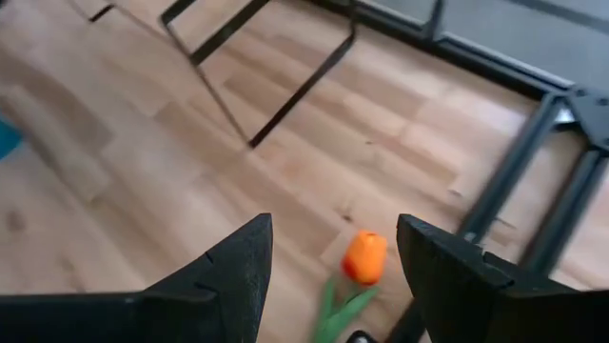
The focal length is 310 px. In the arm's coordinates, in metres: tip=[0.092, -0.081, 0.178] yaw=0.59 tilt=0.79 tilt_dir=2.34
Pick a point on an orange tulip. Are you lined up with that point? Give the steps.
Orange tulip: at (364, 256)
Where the gripper would land if lowered vertically: (358, 273)
Gap right in the image: about 0.005 m
Gap up in the image: about 0.013 m
Image right, in the arm's axes = (cos(yaw), sin(yaw)) = (cos(0.59), sin(0.59)) = (0.831, 0.556)
Image up, in the arm's axes = (-sin(yaw), cos(yaw)) = (-0.556, 0.831)
Move = gap right * image right + gap up * image up = 0.005 * (0.831, 0.556) + 0.013 * (-0.556, 0.831) = (-0.003, 0.014) m
New position = tip + move = (0.092, -0.081) + (-0.003, 0.014) = (0.089, -0.067) m
Distance to move = sqrt((-0.003)^2 + 0.014^2) = 0.014 m
Lined up (within 0.02 m)? 0.014 < 0.02, so yes
